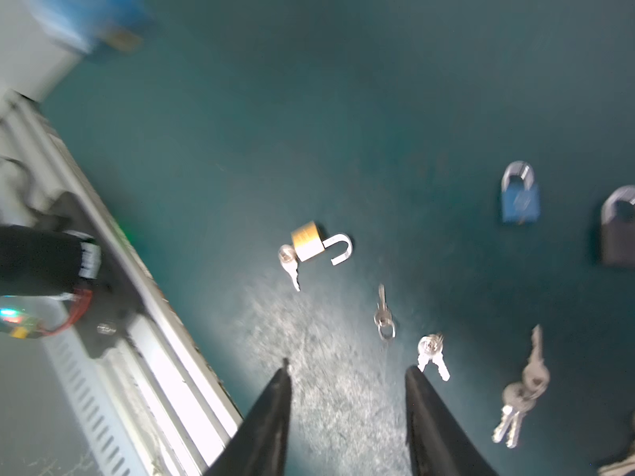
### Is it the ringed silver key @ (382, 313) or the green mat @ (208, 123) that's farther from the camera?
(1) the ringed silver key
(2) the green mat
2

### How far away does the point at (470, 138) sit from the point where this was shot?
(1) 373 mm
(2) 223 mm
2

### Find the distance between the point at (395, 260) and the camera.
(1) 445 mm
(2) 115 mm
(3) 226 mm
3

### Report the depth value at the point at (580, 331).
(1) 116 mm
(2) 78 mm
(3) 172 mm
3

